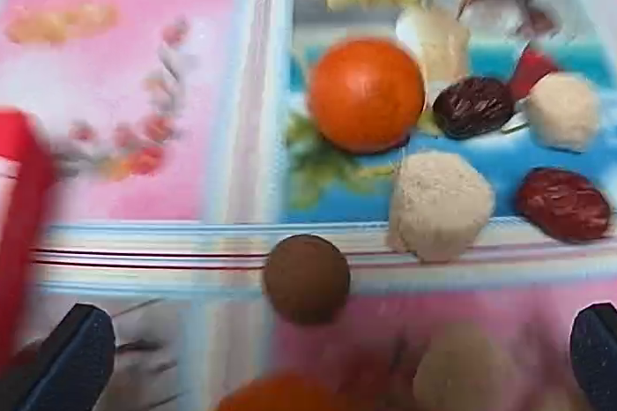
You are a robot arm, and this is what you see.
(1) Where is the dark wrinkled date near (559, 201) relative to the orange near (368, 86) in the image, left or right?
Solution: right
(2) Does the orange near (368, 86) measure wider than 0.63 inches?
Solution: Yes.
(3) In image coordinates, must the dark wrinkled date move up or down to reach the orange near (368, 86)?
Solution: up
